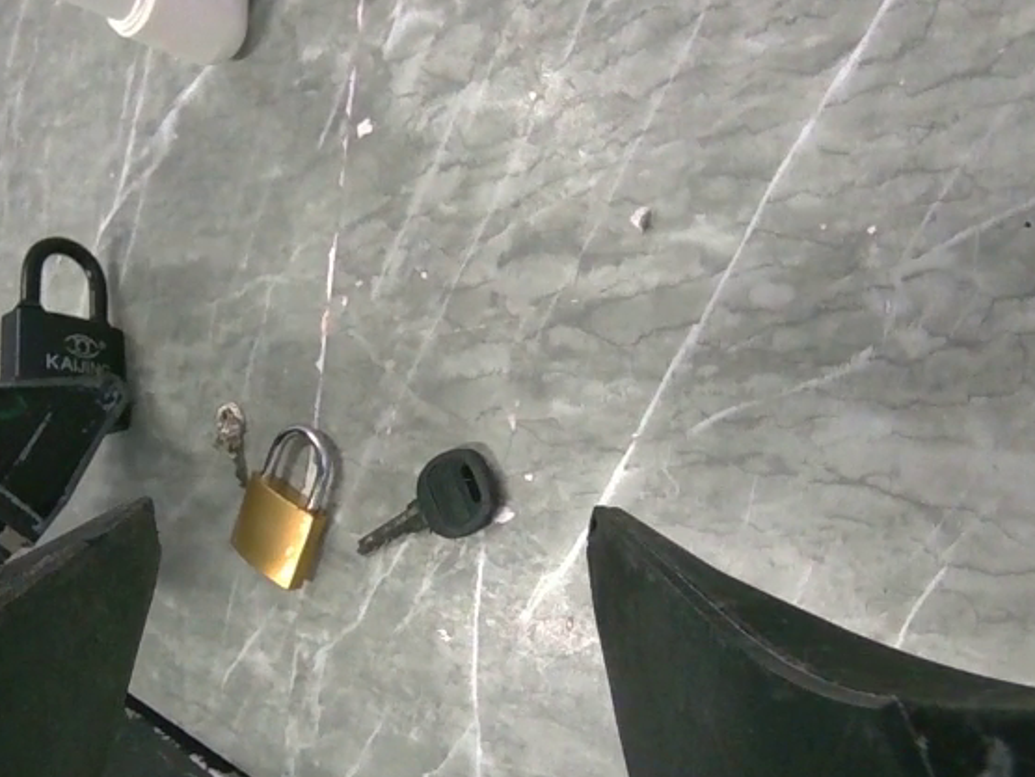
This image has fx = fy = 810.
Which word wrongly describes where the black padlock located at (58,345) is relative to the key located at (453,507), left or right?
right
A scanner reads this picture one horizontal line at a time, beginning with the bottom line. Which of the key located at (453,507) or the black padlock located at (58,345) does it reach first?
the key
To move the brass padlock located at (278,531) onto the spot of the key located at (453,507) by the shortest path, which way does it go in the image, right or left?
right
